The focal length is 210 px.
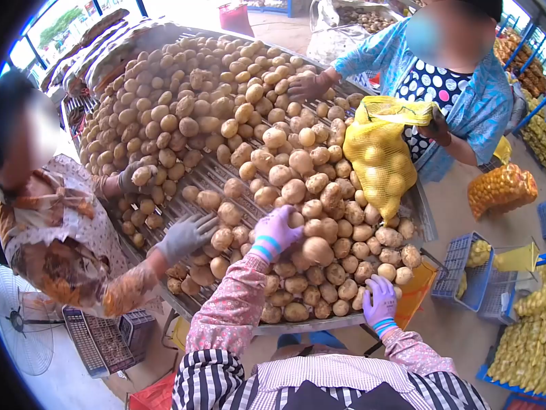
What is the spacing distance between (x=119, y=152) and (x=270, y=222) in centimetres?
59.4

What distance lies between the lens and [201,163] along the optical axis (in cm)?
67.0

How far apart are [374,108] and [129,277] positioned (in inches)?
30.63

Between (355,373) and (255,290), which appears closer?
(355,373)

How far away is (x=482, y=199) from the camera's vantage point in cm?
106.7

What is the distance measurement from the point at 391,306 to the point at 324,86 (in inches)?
27.61

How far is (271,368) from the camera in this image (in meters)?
0.264

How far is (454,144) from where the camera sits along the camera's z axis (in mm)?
364

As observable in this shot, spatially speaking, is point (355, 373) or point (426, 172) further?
point (426, 172)

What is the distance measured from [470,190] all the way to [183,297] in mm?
2072

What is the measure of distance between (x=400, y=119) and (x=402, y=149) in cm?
15.1

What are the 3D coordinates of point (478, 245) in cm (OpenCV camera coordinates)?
(147.1, 29.8, 94.7)

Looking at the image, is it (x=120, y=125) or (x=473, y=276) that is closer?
(x=120, y=125)

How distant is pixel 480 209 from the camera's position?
115.0cm

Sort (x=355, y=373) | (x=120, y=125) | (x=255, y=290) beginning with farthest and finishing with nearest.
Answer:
(x=120, y=125) > (x=255, y=290) > (x=355, y=373)

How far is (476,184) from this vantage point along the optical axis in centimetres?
111.1

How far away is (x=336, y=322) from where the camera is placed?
0.485m

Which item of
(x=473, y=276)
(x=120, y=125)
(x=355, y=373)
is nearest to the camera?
(x=355, y=373)

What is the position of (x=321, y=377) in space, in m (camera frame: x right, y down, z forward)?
(0.060, 0.245, 0.219)

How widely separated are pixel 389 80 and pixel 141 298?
0.955 metres

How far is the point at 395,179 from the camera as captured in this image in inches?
19.26

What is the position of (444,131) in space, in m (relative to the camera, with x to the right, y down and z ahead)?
(0.366, -0.162, 0.321)

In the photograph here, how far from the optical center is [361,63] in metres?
0.553
